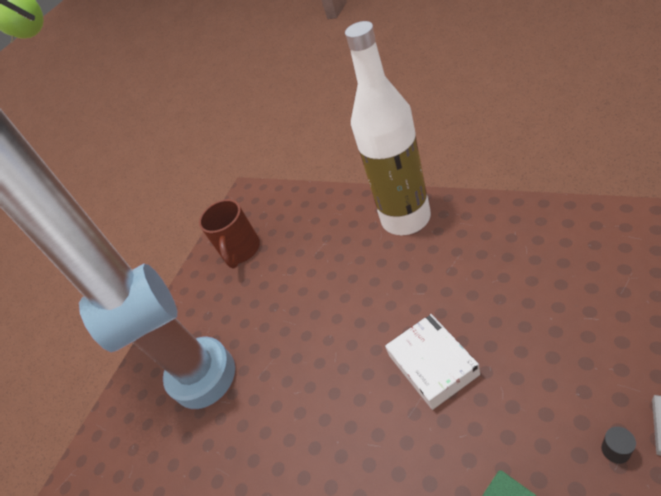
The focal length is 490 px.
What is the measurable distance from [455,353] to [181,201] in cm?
191.0

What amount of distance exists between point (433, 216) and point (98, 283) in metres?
0.464

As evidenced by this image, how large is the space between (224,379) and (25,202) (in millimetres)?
318

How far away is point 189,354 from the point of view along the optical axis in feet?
1.961

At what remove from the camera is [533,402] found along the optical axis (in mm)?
532

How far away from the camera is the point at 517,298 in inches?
24.17

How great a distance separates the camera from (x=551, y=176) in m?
1.733

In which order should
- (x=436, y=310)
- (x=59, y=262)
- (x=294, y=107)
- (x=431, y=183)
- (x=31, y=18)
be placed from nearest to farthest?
(x=59, y=262), (x=436, y=310), (x=31, y=18), (x=431, y=183), (x=294, y=107)

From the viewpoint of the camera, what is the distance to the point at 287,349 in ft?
2.173

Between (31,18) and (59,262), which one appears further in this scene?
(31,18)

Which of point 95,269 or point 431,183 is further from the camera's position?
point 431,183

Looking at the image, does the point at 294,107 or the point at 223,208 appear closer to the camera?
the point at 223,208

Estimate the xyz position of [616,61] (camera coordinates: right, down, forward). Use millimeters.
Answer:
(1168, -760, 2018)

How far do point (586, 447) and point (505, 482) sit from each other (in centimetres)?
9.6

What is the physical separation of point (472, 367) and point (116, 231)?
2057 mm

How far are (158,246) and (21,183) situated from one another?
1736 mm

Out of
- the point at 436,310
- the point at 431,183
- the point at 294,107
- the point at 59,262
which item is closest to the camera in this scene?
the point at 59,262

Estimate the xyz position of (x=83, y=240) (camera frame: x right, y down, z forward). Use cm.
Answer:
(-23.4, -0.7, 46.8)

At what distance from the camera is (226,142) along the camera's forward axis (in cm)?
245.5

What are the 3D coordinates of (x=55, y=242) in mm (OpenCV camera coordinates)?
(-253, -5, 456)

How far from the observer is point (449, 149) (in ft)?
6.463

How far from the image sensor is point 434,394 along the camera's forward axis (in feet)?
1.768

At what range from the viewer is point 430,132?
2065 mm
